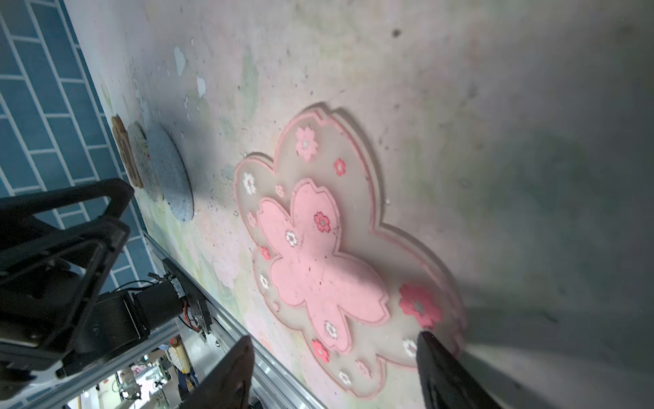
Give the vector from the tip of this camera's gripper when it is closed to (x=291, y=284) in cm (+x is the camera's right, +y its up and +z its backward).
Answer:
(-2.6, 0.5, -6.2)

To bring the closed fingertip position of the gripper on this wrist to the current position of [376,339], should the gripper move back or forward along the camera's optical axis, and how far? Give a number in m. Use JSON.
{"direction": "forward", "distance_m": 0.020}

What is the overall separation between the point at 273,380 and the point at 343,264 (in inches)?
8.03

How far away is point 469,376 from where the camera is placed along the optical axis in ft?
0.23

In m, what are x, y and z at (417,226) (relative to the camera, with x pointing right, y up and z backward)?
(0.031, -0.004, -0.084)

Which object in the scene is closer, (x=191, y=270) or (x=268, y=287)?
(x=268, y=287)

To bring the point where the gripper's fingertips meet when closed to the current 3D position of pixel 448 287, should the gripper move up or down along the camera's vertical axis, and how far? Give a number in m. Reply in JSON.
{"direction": "up", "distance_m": 0.026}

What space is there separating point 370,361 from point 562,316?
8.8 centimetres

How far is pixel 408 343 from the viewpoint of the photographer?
102 millimetres

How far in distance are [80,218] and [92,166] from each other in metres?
0.11

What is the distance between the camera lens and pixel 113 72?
0.33 metres

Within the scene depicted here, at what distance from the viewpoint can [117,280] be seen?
22.74 inches

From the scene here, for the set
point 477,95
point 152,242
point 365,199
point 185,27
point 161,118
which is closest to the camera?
point 477,95

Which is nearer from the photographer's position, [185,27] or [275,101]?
[275,101]

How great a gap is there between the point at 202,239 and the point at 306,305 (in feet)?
0.60

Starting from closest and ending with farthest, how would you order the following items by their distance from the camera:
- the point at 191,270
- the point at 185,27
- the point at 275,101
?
the point at 275,101, the point at 185,27, the point at 191,270

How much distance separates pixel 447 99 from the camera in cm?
6.6

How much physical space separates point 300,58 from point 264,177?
0.07 m

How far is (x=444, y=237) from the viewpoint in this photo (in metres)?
0.08

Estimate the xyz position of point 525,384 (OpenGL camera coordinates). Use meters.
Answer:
(0.063, -0.052, -0.075)

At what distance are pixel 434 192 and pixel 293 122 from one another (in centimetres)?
7.2

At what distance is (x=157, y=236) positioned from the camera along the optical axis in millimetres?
482

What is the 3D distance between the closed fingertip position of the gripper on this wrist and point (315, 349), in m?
0.08

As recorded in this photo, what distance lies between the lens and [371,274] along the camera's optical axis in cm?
10.4

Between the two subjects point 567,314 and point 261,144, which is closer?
point 567,314

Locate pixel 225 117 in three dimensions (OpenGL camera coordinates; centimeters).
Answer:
(-7.1, 5.9, -15.2)

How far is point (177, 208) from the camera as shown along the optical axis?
27.7 cm
